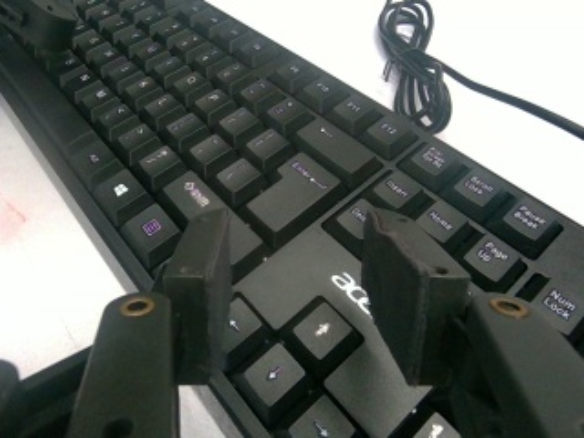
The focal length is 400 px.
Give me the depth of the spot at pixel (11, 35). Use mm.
224 millimetres.
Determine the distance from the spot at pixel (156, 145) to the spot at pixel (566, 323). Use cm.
15.7 centimetres.
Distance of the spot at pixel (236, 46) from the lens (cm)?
20.6 centimetres.
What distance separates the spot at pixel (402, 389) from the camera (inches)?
4.4 inches.
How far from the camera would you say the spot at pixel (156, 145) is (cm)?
16.5 centimetres.
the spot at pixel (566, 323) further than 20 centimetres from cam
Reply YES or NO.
NO.
